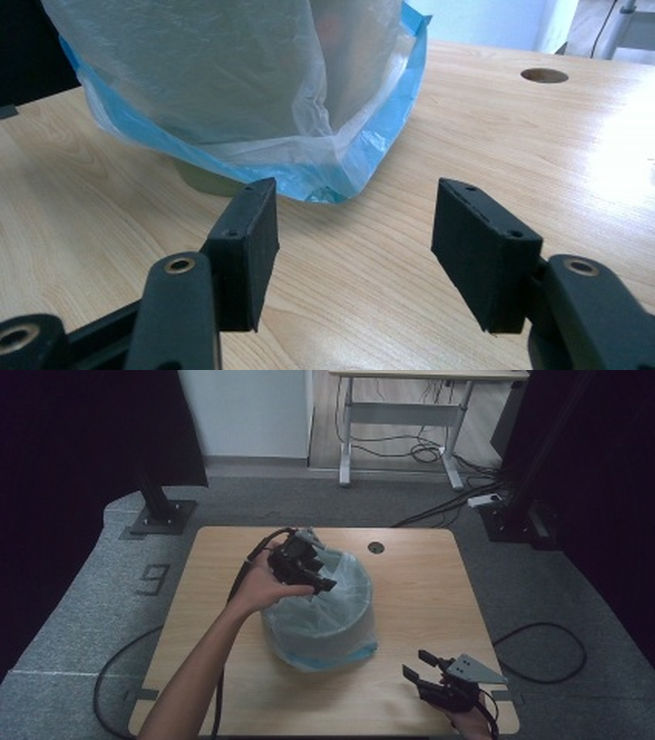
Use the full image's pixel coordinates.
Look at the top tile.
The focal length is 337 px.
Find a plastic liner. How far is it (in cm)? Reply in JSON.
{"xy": [371, 147], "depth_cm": 24.6}
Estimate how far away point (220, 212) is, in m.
0.251
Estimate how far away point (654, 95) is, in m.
0.336
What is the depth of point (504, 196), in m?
0.237
